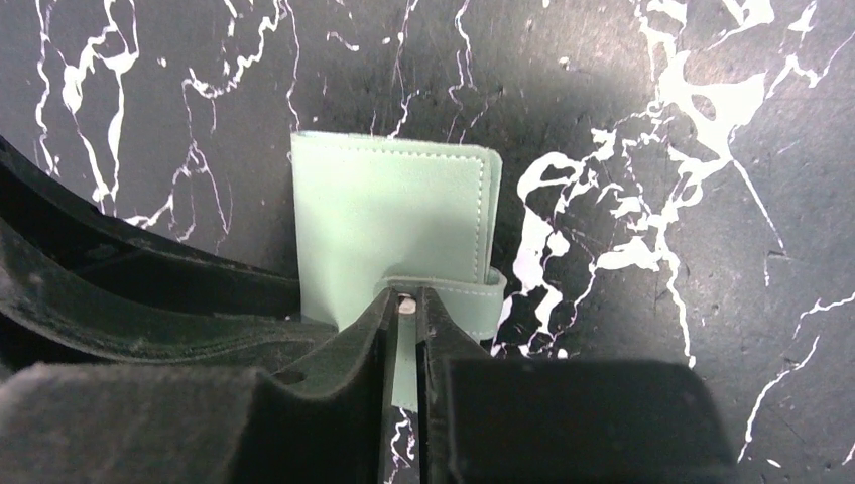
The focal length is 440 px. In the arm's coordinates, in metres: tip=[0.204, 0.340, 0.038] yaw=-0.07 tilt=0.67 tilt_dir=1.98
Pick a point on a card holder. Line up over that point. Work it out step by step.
Card holder: pixel (388, 216)
Where the gripper would land: (412, 290)
Gap right in the picture ≈ -0.010 m
Gap up in the picture ≈ 0.026 m
Picture right, in the arm's axes = (cos(yaw), sin(yaw)) = (cos(-0.07), sin(-0.07)) = (0.998, -0.070)
Picture up, in the arm's axes = (-sin(yaw), cos(yaw)) = (0.070, 0.998)
Move = gap right × picture right + gap up × picture up = -0.010 × (0.998, -0.070) + 0.026 × (0.070, 0.998) = (-0.008, 0.027) m
New position = tip + move = (0.204, 0.340) + (-0.008, 0.027) = (0.196, 0.367) m
Distance to move = √((-0.008)² + 0.027²) = 0.028 m
Lined up before the move (within 0.02 m)? 0.028 ≥ 0.02, so no
